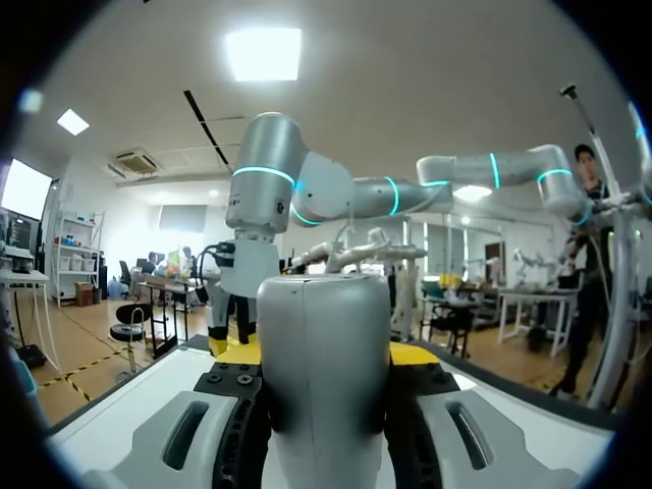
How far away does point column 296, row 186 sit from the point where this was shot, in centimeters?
About 33 centimetres.

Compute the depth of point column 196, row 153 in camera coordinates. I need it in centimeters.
About 263 centimetres.

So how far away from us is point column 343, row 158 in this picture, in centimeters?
About 302 centimetres.

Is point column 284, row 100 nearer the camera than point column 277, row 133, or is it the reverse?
Point column 277, row 133.

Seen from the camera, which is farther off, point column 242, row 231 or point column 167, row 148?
Point column 167, row 148.

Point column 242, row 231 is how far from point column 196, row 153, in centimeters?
About 343 centimetres.

